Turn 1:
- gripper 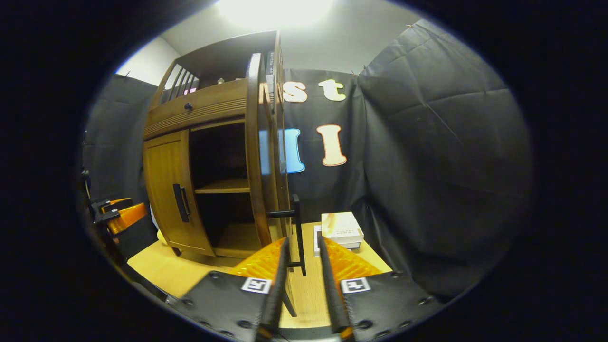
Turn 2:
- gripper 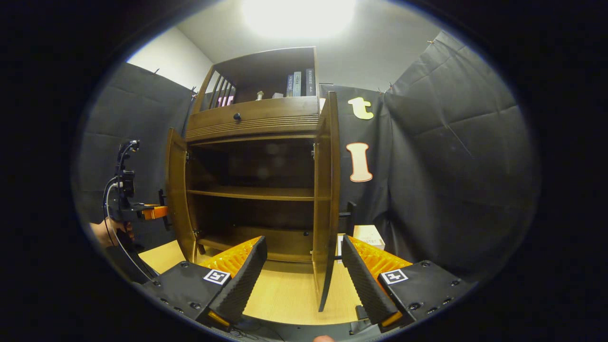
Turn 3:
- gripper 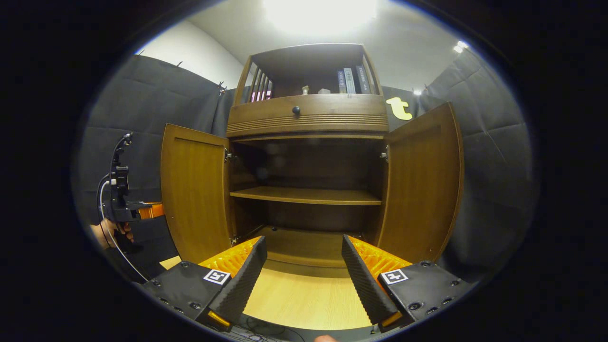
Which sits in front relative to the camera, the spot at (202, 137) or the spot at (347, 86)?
spot at (202, 137)

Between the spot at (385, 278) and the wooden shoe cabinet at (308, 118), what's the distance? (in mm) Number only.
459

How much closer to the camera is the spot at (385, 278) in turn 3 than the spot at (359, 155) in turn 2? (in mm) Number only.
1050

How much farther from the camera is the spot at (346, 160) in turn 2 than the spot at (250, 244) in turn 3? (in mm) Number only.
988

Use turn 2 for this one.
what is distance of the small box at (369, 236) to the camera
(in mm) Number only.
669

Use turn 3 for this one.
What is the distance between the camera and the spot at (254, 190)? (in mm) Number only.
592

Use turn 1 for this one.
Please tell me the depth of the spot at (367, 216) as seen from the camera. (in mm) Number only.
1103

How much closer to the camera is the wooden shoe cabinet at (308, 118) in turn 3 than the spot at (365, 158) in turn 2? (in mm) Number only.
670

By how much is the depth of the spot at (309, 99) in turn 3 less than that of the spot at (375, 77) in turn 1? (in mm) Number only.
370

